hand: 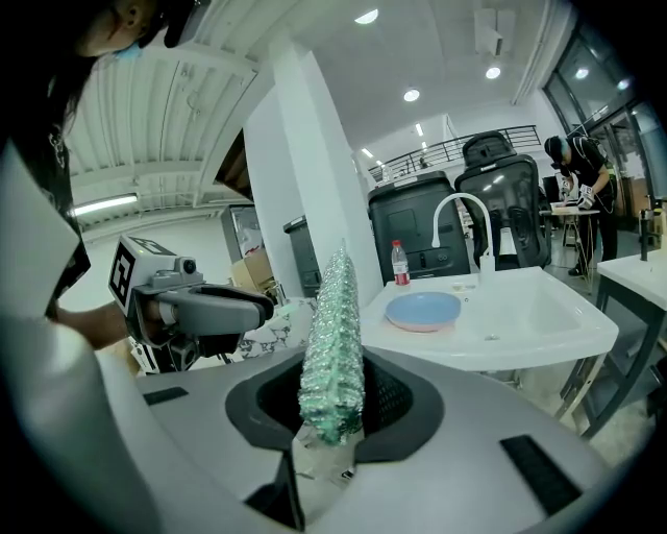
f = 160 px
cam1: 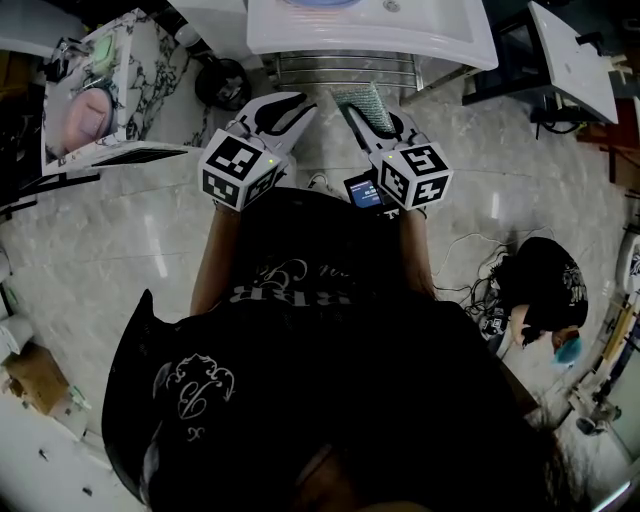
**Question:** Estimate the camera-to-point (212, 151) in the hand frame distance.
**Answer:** The distance from the camera to point (212, 151) in the hand frame is 1.43 metres.

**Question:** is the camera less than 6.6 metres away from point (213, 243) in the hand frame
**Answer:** yes

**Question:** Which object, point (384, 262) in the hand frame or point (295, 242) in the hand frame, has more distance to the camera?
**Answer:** Of point (384, 262) in the hand frame and point (295, 242) in the hand frame, the one farther from the camera is point (295, 242) in the hand frame.

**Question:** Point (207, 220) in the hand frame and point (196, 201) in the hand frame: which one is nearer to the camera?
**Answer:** Between point (207, 220) in the hand frame and point (196, 201) in the hand frame, the one closer to the camera is point (196, 201) in the hand frame.

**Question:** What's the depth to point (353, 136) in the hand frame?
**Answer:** Point (353, 136) in the hand frame lies at roughly 4.72 metres from the camera.

